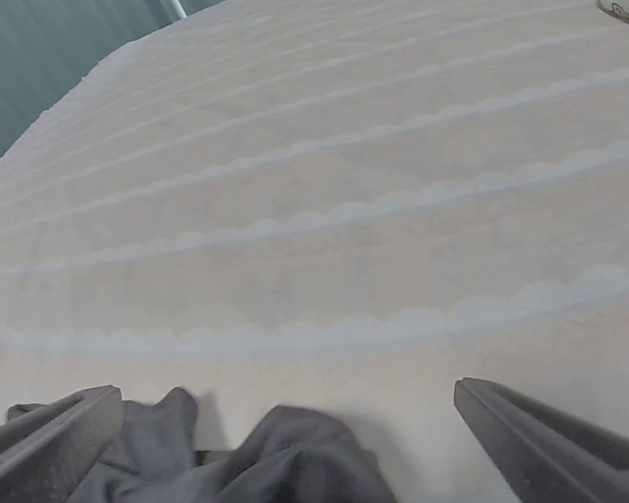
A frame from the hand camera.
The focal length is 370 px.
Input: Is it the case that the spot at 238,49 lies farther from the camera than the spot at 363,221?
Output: Yes.
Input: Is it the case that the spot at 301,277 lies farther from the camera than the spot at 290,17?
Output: No.
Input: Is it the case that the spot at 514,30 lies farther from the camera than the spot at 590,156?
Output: Yes.
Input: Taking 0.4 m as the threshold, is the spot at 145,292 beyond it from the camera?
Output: No.
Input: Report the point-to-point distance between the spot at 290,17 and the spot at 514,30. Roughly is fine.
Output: Approx. 0.39 m.
